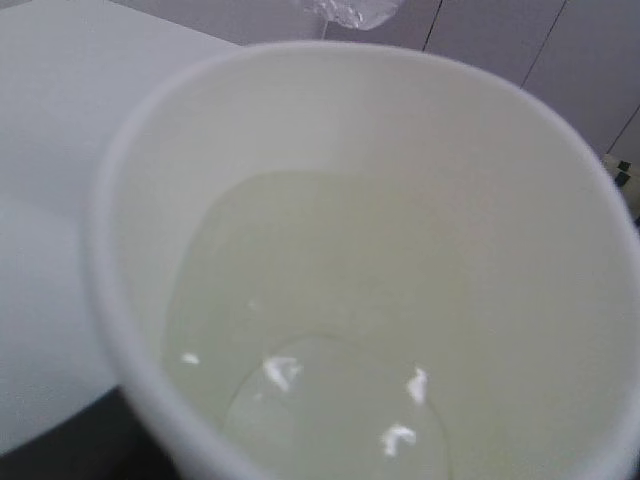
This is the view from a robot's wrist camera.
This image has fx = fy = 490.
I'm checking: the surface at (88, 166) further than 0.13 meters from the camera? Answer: Yes
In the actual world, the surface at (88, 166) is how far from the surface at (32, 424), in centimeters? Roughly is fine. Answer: 18 centimeters or so.
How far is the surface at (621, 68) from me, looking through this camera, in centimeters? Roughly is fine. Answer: It's 172 centimeters away.
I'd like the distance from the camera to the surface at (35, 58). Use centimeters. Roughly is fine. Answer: 41 centimeters or so.
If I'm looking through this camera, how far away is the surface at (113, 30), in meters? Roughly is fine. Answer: Somewhere near 0.49 meters.
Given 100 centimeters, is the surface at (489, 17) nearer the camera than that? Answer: No
